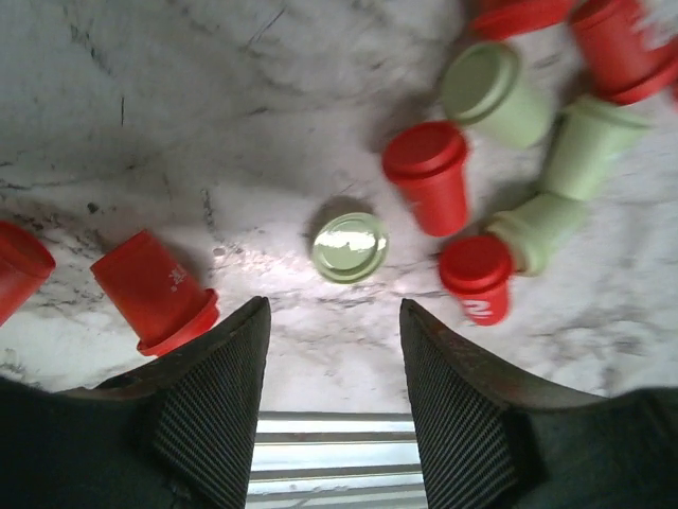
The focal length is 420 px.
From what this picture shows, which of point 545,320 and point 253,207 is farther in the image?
point 545,320

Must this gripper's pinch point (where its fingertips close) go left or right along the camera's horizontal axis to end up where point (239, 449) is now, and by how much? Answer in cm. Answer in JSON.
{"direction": "left", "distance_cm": 1.9}

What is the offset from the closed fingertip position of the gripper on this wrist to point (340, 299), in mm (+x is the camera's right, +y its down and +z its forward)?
(7, 4, 59)

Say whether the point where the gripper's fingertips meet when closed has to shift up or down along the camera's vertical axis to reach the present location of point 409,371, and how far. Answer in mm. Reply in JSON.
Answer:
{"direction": "down", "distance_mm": 20}

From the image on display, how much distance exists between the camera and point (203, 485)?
79mm

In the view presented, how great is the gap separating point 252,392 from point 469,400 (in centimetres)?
6.8

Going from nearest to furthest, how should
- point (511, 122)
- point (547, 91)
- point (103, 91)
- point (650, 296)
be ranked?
point (103, 91) → point (511, 122) → point (547, 91) → point (650, 296)

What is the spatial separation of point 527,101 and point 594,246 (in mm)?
134

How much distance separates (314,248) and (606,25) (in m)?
0.153

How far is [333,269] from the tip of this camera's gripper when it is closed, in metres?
0.050

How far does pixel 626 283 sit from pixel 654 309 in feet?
0.150

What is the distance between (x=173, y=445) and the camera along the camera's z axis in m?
0.063

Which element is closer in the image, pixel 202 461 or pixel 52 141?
pixel 202 461

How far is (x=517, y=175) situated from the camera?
211 mm

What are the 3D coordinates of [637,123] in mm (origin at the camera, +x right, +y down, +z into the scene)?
(129, -57, 177)

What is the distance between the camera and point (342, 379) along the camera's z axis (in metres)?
0.231

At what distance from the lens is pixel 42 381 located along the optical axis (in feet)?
0.583

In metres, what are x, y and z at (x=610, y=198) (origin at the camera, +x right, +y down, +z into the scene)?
(0.158, -0.033, 0.239)

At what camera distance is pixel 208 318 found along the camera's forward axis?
16.1cm

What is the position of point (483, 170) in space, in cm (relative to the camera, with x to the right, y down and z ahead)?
(7.1, -4.2, 20.4)

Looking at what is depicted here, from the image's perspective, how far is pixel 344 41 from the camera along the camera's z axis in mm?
160

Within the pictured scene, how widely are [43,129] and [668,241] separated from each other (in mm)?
347

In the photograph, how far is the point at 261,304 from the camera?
0.438 ft

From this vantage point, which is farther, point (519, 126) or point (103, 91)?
point (519, 126)

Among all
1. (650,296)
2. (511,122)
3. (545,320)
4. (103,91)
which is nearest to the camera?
(103,91)

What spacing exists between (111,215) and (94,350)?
0.063 meters

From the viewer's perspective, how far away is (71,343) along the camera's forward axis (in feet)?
0.573
